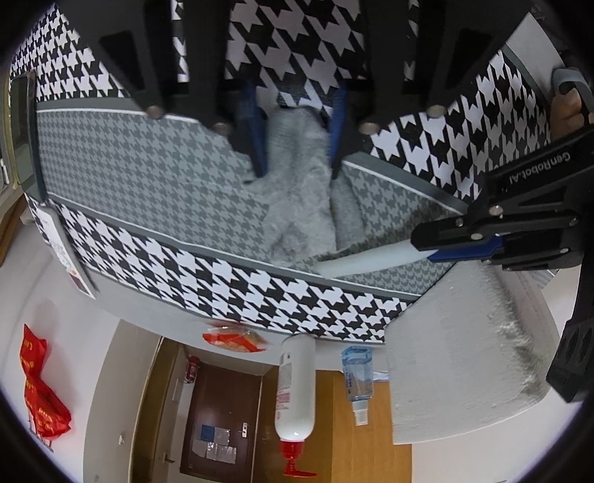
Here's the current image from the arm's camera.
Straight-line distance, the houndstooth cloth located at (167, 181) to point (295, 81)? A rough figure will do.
My estimate is 11 cm.
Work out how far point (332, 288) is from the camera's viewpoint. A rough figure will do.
21 cm, roughly.
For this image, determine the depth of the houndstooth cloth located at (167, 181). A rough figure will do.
Roughly 14 cm.
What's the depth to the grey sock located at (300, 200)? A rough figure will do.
11 cm or so.
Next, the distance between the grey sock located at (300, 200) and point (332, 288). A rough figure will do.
Estimated: 13 cm.
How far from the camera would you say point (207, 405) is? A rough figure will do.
I'd say 246 cm.
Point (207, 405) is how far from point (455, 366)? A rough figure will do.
roughly 373 cm
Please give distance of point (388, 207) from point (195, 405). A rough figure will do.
That's roughly 381 cm.
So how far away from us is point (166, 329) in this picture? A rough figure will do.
Maybe 32 cm.
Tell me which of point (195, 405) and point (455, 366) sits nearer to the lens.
Point (455, 366) is the nearer one.
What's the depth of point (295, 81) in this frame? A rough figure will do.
10 cm from the camera.
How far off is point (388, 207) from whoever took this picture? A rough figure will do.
I'd say 15 cm.
